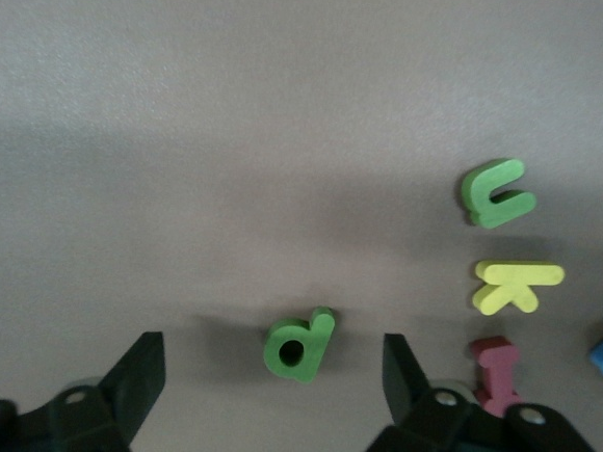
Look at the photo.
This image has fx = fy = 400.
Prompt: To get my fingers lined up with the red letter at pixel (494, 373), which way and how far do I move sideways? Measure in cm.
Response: 9.4 cm right

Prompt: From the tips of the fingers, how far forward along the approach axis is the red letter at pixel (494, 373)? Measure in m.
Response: 0.006 m

